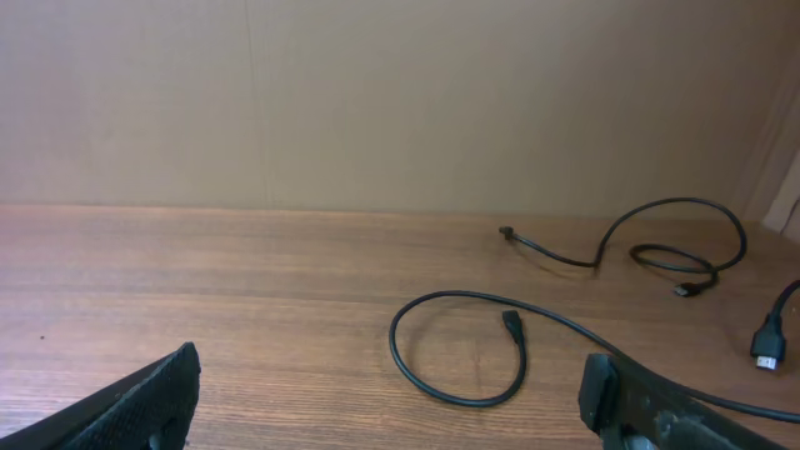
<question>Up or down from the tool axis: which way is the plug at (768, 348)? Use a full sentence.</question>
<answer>In the gripper's own frame, pointing straight at the plug at (768, 348) requires the gripper to move down.</answer>
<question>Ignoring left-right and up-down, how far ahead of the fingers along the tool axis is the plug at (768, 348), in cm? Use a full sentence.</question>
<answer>In the pointing direction, the distance still to close between the jaws and the plug at (768, 348) is 21 centimetres.</answer>
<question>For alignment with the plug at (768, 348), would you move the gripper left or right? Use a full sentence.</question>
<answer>To line up with the plug at (768, 348), the gripper must shift right.</answer>
